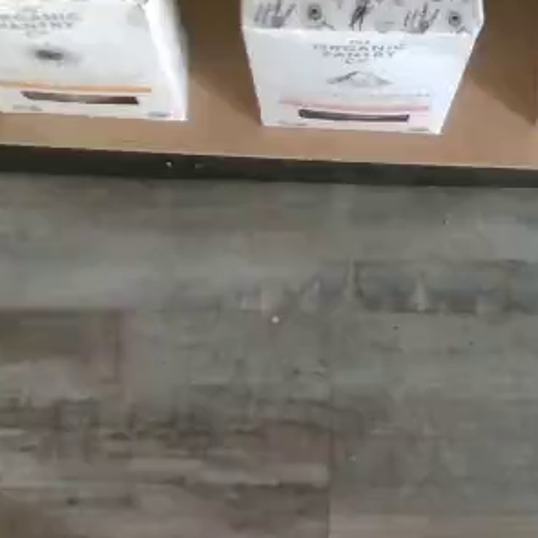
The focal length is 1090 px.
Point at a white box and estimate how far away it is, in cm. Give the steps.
Location: (363, 0)
Endpoints: (243, 14), (481, 23)
Span in the image = √((481 - 243)² + (23 - 14)²) = 238 px
Real span ≈ 12.0 cm
Depth = focal length · real span / span in the image = 1090 · 12.0 / 238 = 55.0 cm
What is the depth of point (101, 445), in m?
0.772
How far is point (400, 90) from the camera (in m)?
0.641
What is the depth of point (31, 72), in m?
0.639
